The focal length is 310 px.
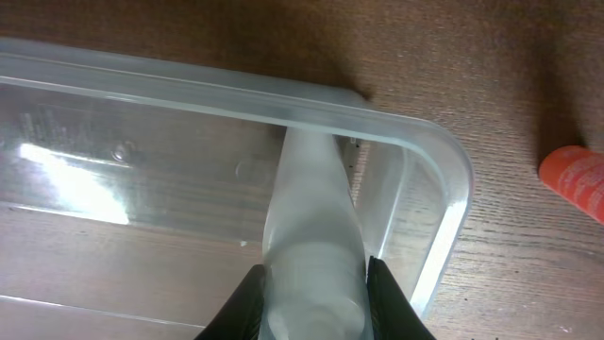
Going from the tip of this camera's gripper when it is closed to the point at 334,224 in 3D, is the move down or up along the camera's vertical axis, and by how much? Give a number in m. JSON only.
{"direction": "up", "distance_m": 0.019}

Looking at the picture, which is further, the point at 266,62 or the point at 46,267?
the point at 46,267

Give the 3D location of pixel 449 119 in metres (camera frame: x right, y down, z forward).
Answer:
(0.085, -0.028, 0.172)

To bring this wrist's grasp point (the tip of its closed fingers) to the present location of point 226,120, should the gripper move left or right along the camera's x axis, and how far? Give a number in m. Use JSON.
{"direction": "left", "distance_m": 0.043}

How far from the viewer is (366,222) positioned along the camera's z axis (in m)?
0.200

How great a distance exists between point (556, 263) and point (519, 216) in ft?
0.167

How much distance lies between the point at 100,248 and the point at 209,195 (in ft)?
0.340

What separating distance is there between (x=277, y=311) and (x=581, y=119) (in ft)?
0.644

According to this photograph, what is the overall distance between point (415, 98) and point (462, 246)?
0.362 ft

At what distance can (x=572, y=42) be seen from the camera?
6.02 inches

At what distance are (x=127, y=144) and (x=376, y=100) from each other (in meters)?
0.153

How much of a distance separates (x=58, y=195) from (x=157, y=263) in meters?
0.083

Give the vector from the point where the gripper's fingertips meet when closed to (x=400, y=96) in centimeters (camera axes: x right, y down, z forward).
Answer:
(5.6, -7.5, 7.4)

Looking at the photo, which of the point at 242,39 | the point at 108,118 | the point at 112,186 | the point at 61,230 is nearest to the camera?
the point at 242,39

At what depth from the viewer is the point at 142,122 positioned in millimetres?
183

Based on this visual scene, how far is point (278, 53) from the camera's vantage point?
16.4cm

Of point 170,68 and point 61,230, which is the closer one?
point 170,68

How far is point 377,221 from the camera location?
0.199m

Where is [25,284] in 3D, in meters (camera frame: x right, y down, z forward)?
(-0.226, 0.096, 0.251)

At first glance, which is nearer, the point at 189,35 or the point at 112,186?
the point at 189,35

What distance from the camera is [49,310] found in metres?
0.263

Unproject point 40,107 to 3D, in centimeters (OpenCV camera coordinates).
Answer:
(-15.6, -3.7, 18.3)

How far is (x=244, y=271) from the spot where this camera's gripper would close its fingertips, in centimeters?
14.6

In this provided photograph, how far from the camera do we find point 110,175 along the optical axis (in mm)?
200

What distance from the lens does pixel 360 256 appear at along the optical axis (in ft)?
0.279

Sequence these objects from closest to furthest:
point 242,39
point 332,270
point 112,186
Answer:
point 332,270, point 242,39, point 112,186

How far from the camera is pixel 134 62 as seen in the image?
168 mm
